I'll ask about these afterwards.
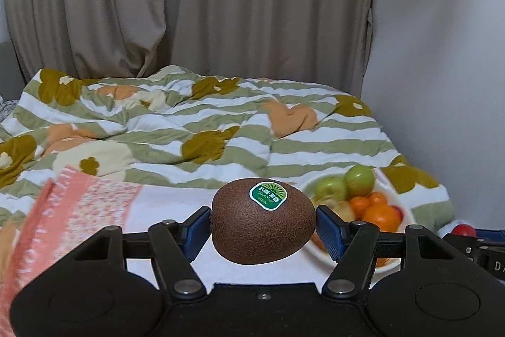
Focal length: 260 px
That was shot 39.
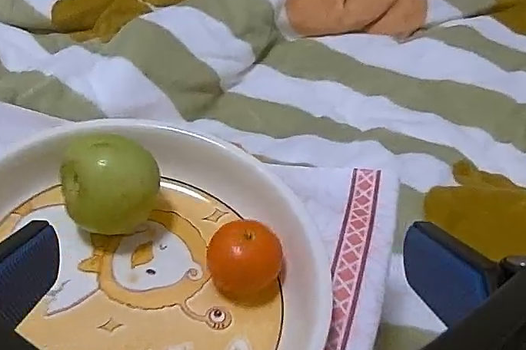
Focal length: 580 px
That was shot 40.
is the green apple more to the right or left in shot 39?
right
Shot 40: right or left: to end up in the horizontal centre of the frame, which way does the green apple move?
right
